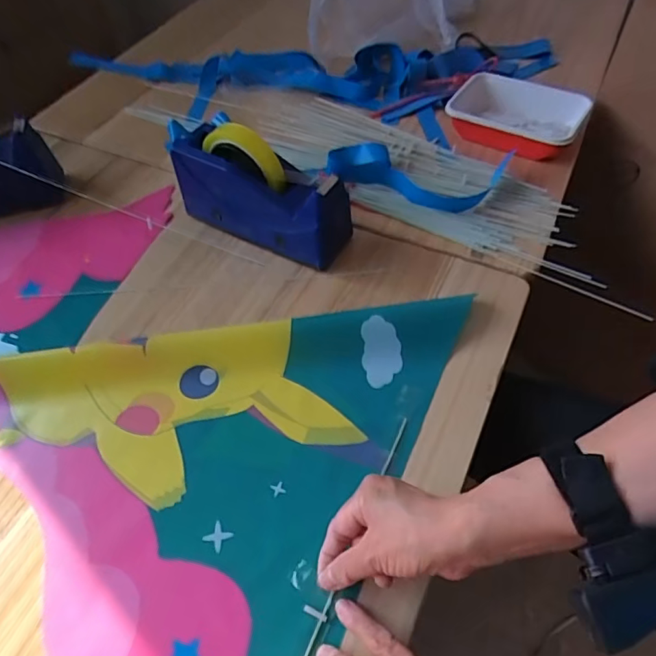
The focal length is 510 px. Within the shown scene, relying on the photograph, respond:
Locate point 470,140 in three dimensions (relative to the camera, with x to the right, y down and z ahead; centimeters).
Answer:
(19.8, -26.0, 70.5)

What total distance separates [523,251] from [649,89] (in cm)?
25.9

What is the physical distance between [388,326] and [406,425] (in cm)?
10.0

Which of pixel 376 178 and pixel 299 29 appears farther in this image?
pixel 299 29

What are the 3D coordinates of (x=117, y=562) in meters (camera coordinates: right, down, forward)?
(-0.165, 0.184, 0.398)

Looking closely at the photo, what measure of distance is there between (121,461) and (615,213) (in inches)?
28.12

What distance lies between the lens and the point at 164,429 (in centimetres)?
46.9

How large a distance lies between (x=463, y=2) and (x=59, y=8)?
0.904 meters

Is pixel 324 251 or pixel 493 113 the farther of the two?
pixel 493 113

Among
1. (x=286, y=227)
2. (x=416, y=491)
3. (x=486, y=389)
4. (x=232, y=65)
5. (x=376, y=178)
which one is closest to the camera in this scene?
(x=416, y=491)

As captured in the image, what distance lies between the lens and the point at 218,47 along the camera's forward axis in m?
1.160

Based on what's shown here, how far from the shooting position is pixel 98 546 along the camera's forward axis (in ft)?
1.332

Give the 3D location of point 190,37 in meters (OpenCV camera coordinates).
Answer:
(-0.365, -0.771, 1.351)

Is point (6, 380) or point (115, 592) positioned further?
point (6, 380)

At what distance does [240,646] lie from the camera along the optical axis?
1.193 ft

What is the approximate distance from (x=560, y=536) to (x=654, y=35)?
587mm

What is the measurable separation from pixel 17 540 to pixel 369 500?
11.57 inches

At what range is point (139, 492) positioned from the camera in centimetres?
43.3

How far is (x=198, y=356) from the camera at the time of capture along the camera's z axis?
498 mm

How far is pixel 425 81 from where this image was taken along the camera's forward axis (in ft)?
2.603

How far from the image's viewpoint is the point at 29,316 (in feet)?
1.849

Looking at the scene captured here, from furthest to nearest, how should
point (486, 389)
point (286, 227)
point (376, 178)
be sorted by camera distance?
point (376, 178)
point (286, 227)
point (486, 389)

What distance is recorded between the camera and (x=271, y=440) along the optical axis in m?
0.458
